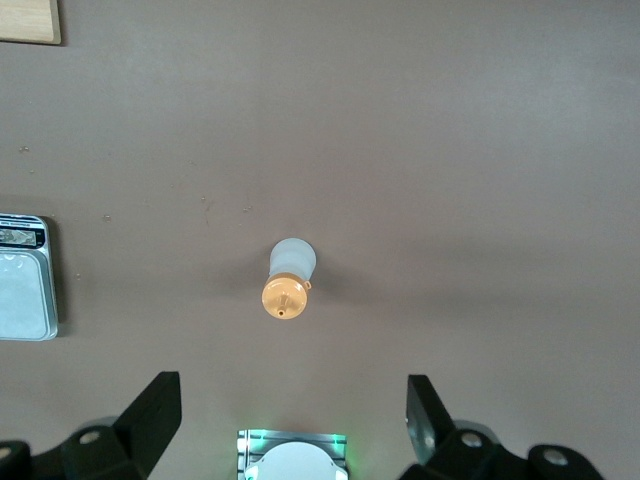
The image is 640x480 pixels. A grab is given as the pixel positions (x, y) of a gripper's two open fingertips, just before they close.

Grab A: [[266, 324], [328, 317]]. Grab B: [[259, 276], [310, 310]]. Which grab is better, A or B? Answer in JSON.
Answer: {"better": "B", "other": "misses"}

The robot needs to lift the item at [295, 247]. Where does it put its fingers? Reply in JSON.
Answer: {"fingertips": [[256, 284], [316, 295]]}

